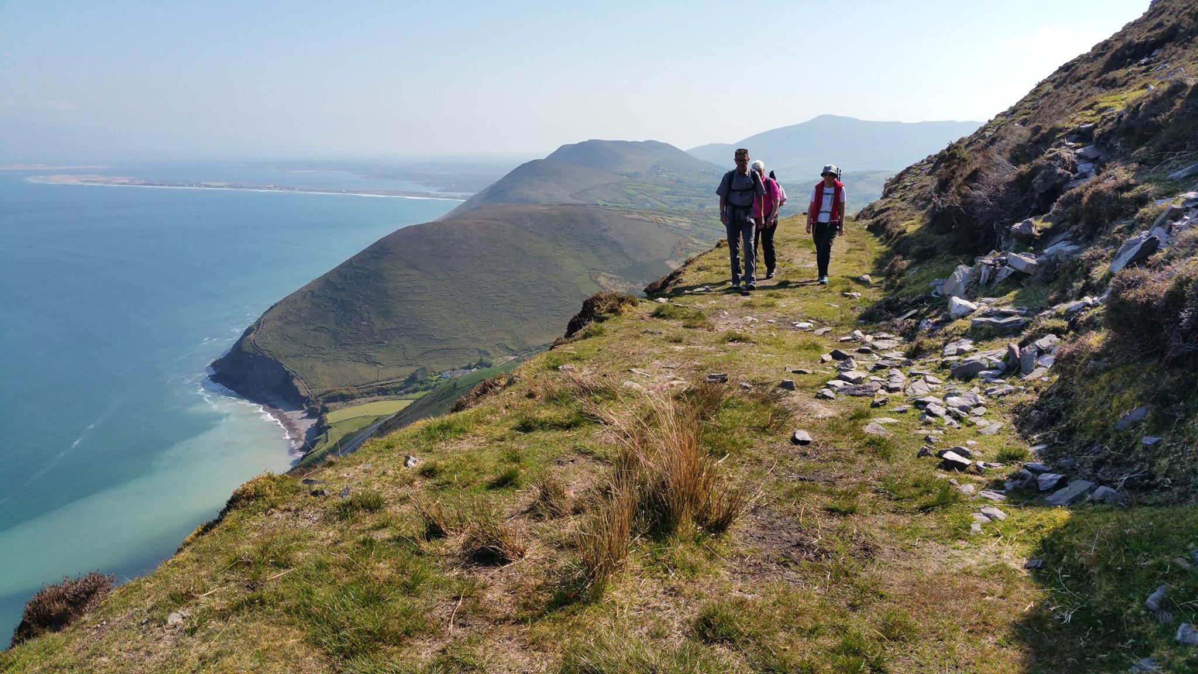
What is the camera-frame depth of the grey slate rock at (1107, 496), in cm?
522.1
